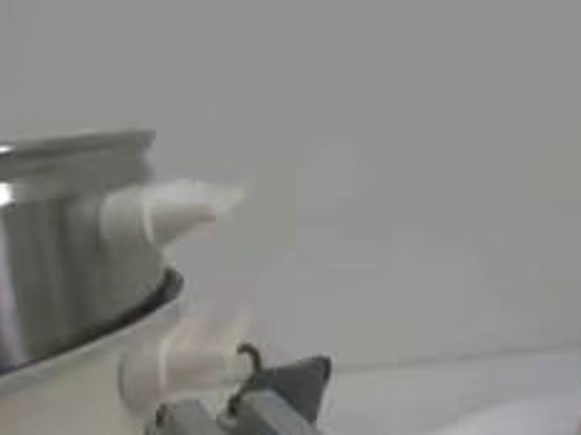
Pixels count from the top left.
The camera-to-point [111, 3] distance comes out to 68 centimetres.
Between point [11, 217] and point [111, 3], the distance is 42 centimetres.
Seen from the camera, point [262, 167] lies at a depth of 69 centimetres.
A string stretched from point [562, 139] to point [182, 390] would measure 43 centimetres.
